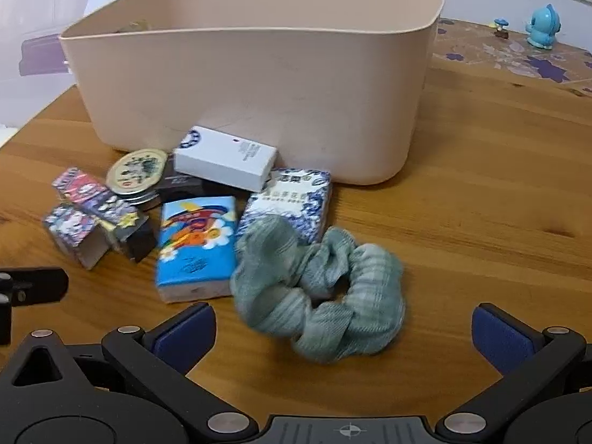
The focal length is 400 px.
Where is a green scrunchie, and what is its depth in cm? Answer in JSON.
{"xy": [322, 289], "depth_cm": 20.4}
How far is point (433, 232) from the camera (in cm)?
25.8
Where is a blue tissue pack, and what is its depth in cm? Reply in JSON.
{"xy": [196, 247], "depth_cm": 21.5}
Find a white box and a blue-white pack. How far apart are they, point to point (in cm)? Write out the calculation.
White box: at (226, 159), depth ≈ 23.9 cm
Blue-white pack: at (291, 202), depth ≈ 24.2 cm
Offset in the image plane ≈ 4.9 cm
Depth offset = 24.2 - 23.9 = 0.3 cm
Total distance = sqrt(offset in the image plane^2 + depth offset^2) = sqrt(4.9^2 + 0.3^2) = 4.9 cm
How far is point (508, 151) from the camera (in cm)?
32.7
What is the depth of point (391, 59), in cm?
20.5
